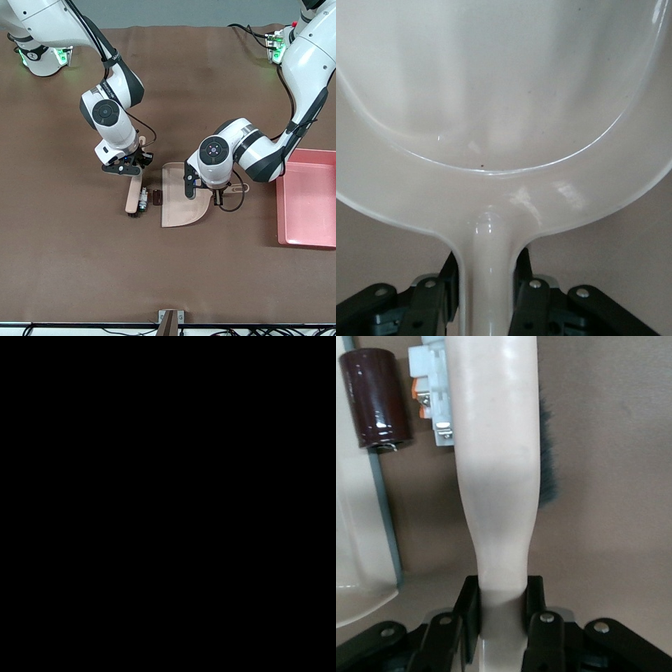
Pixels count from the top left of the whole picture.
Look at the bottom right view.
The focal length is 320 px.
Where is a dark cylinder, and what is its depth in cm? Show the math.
Location: (376, 397)
Edges: (349, 406), (402, 393)
Size in pixels = √((402 - 349)² + (406 - 393)²) = 55 px
True size ≈ 2.9 cm
Depth = focal length × true size / size in pixels = 320 × 2.9 / 55 = 16.9 cm
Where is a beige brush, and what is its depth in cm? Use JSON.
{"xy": [495, 442], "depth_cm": 12.8}
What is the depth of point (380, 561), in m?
0.202
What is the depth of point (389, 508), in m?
0.205
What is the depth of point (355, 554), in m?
0.204
